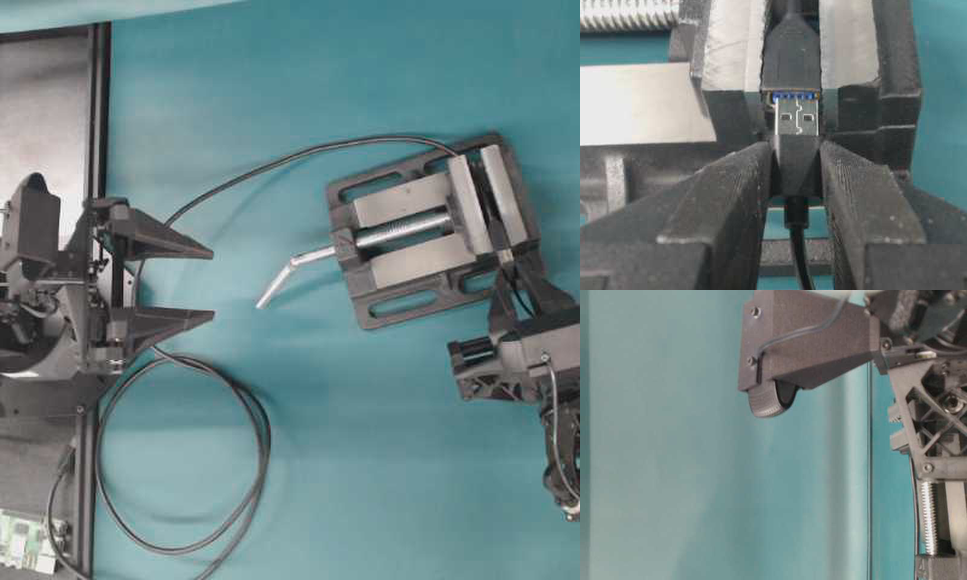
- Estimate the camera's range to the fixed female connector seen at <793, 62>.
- The depth is 17.9 cm.
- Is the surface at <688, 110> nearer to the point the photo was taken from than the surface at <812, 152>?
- no
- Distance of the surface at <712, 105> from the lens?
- Around 18.0 cm.
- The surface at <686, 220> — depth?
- Looks like 9.7 cm.
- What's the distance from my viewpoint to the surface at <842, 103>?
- It's about 17.9 cm away.
